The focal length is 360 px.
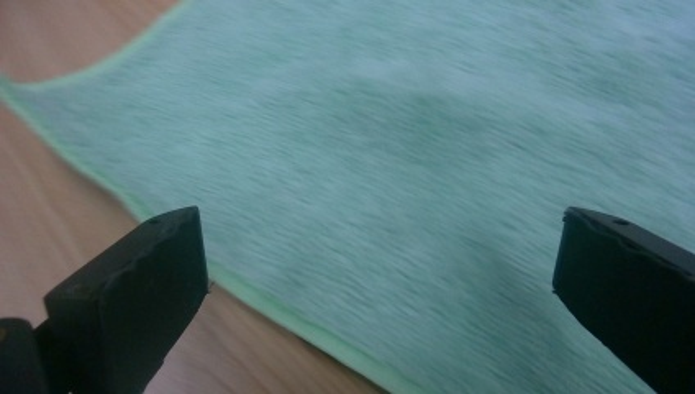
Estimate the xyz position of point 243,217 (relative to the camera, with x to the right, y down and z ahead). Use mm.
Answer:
(-38, 8, 131)

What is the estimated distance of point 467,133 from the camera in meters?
0.140

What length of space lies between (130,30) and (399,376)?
0.197m

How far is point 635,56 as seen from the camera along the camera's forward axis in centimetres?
15.0

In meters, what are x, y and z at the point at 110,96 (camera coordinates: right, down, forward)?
(-0.106, -0.045, 0.159)

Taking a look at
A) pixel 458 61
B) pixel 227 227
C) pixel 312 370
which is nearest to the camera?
pixel 312 370

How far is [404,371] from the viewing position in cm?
10.8

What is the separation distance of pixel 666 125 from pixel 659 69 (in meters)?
0.028

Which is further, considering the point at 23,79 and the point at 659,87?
the point at 23,79

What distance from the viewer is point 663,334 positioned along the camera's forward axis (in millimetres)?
61

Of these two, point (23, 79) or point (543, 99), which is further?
point (23, 79)

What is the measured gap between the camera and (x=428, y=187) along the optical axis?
0.431 feet

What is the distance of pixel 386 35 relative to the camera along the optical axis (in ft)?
0.537

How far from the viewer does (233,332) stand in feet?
0.379

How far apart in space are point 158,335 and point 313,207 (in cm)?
7.2

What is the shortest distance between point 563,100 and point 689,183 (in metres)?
0.051

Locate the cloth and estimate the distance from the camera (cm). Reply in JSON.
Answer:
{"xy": [426, 148], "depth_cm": 13.8}

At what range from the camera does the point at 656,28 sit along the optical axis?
0.156 metres
